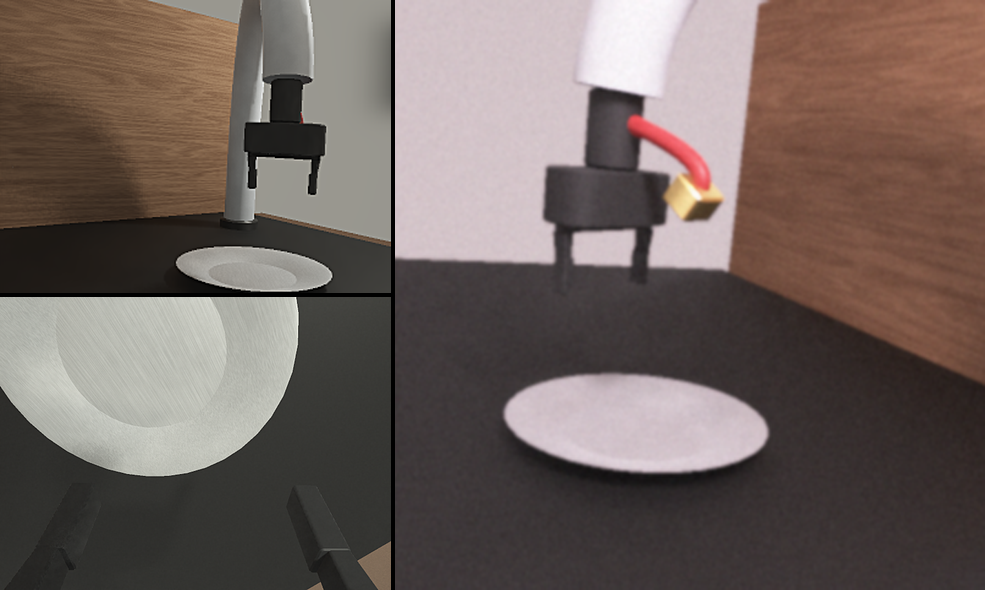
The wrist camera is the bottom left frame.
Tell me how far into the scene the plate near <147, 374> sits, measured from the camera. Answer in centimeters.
20.7 centimeters
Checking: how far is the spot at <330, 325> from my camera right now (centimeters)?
18.7 centimeters
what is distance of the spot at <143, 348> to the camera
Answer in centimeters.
19.5 centimeters
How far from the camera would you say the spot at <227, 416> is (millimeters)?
221 millimeters
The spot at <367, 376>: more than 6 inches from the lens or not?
yes
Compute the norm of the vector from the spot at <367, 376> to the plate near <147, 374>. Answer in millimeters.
179 millimeters
